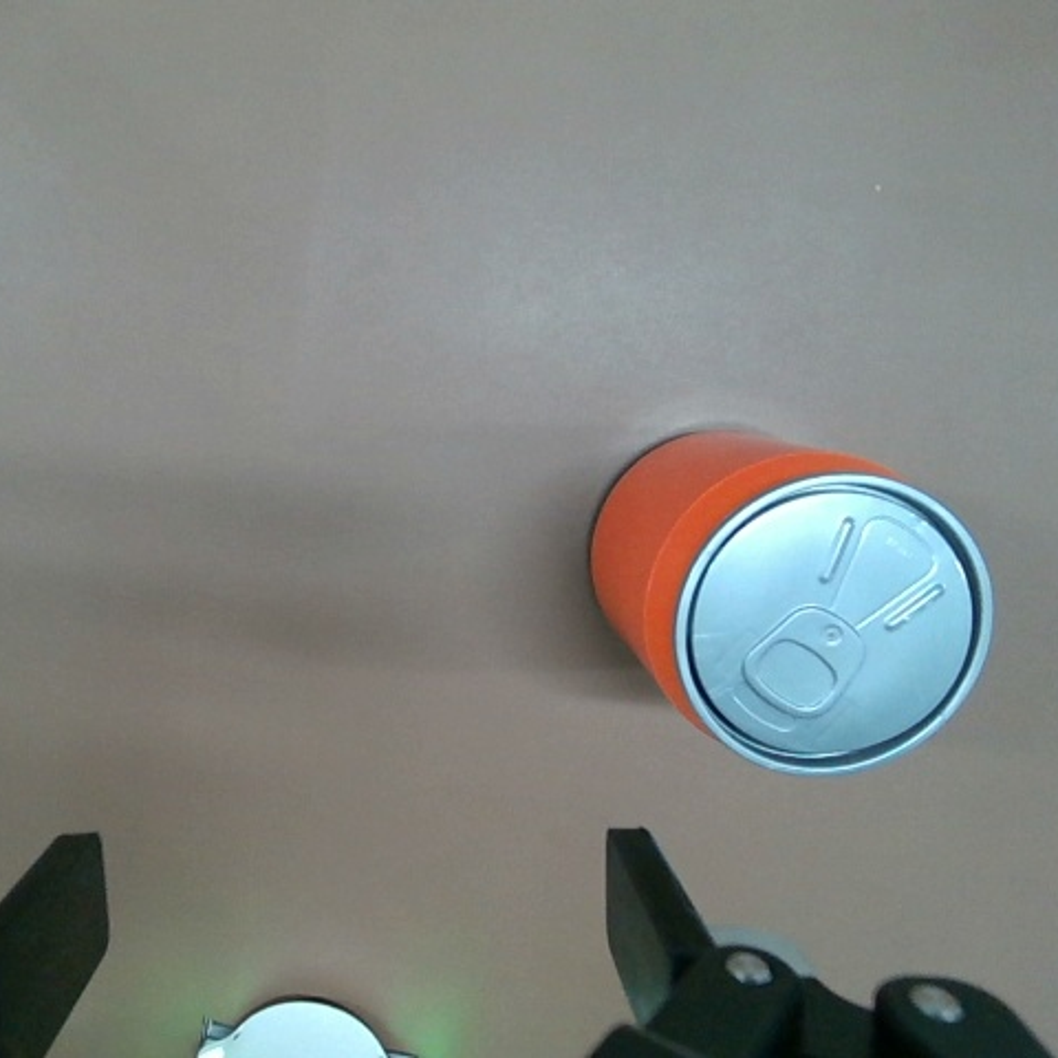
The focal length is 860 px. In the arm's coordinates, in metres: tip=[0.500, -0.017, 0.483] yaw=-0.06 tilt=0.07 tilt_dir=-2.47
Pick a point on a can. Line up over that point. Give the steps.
Can: pixel (801, 600)
Spot straight below the gripper: (428, 503)
Offset right in the picture ~ 0.203 m
Offset up in the picture ~ -0.026 m
Picture right, in the arm's axes = (cos(yaw), sin(yaw)) = (cos(-0.06), sin(-0.06)) = (0.998, -0.060)
Picture up, in the arm's axes = (-sin(yaw), cos(yaw)) = (0.060, 0.998)
Move = offset right * picture right + offset up * picture up = 0.203 * (0.998, -0.060) + (-0.026) * (0.060, 0.998) = (0.201, -0.038) m
New position = tip + move = (0.500, -0.017) + (0.201, -0.038) = (0.701, -0.055) m
Length of the move = sqrt(0.201**2 + (-0.038)**2) = 0.205 m
Already lined up (within 0.02 m)? 0.205 >= 0.02, so no
